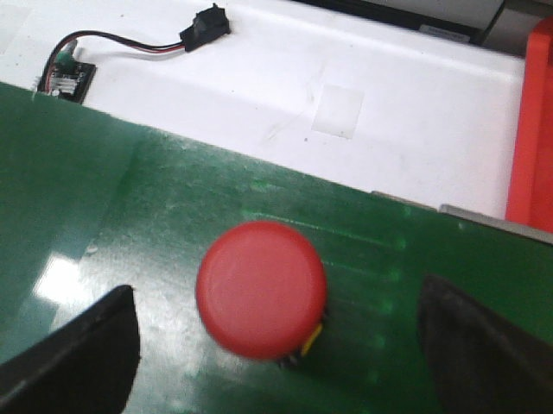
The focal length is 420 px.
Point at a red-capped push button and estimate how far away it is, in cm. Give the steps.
Pixel: (262, 280)
Endpoints: (261, 221), (261, 358)
Size in pixels = 358 − 221 = 137 px
True size ≈ 4.2 cm
Distance from the camera = focal length × true size / size in pixels = 420 × 4.2 / 137 = 12.9 cm
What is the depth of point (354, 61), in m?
0.33
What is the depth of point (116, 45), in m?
0.33
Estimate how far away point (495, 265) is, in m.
0.20
